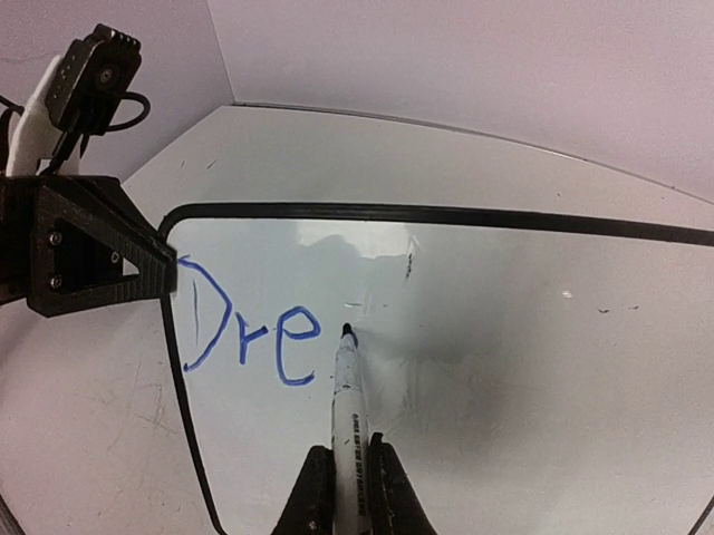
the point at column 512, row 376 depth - 13 cm
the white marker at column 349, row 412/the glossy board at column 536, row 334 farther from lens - the glossy board
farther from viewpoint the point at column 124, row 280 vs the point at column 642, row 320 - the point at column 124, row 280
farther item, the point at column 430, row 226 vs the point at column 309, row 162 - the point at column 309, row 162
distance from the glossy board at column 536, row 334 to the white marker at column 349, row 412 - 7 cm
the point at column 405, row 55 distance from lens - 53 cm
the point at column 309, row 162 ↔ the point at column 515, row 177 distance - 28 cm
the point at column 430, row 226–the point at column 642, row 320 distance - 9 cm
